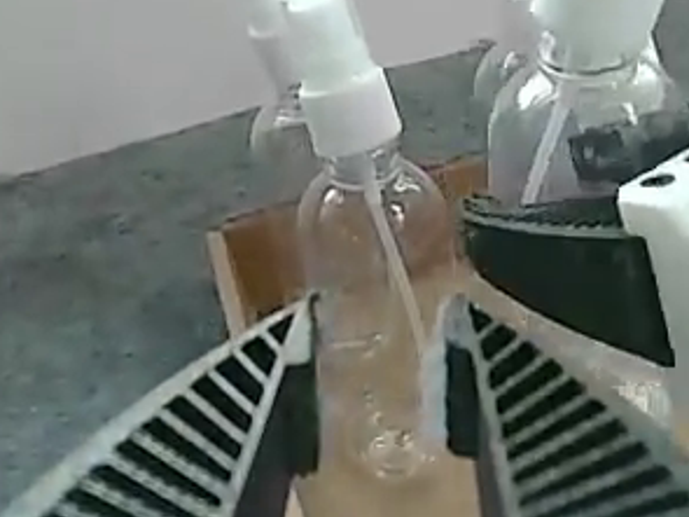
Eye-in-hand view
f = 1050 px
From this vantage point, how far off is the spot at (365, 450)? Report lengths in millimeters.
314
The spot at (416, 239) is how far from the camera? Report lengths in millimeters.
273
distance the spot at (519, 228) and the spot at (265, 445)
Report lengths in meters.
0.097
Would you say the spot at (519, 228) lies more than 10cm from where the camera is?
Yes
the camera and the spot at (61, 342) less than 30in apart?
Yes
